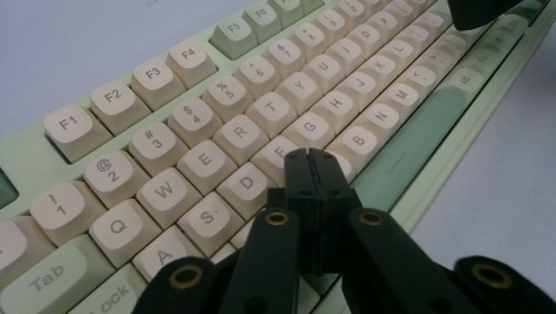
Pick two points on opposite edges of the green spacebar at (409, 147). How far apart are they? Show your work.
Actual size ≈ 1.7 cm
Edges: (395, 135), (425, 161)
Apparent size = √((425 − 395)² + (161 − 135)²) = 40 px
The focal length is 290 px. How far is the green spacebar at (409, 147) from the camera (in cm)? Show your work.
Distance from the camera = focal length × actual size ÷ apparent size = 290 × 1.7 ÷ 40 = 12.3 cm
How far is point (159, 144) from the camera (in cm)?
11.1
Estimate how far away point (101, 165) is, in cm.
10.4
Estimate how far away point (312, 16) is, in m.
0.167
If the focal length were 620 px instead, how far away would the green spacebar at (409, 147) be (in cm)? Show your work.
Distance from the camera = focal length × actual size ÷ apparent size = 620 × 1.7 ÷ 40 = 26.4 cm
